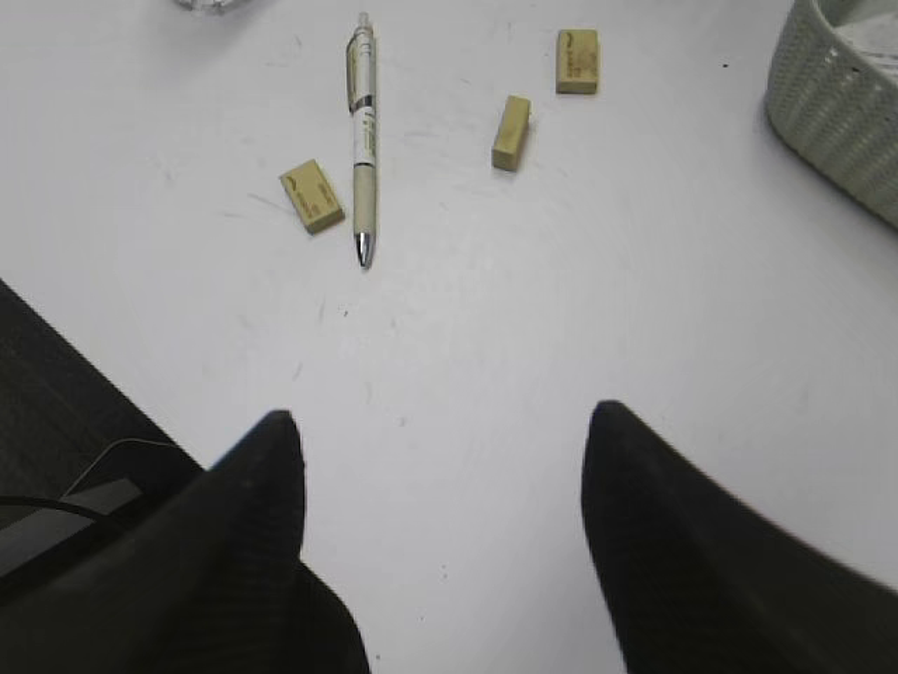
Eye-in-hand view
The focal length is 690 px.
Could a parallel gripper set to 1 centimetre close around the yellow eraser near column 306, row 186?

No.

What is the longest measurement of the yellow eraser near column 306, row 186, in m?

0.035 metres.

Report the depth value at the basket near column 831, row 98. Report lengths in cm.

29.9 centimetres.

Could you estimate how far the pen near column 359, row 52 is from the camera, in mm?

381 millimetres.

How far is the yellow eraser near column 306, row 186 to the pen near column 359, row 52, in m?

0.085 metres.

